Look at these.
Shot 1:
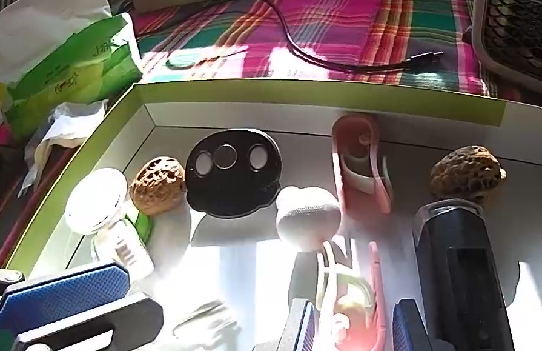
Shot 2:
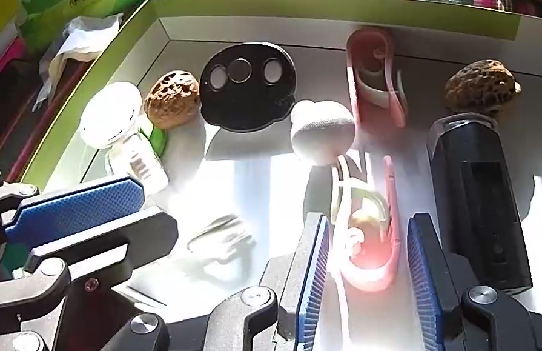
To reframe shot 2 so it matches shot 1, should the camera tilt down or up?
Up.

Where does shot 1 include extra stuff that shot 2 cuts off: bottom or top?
Top.

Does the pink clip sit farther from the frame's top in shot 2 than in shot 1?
No.

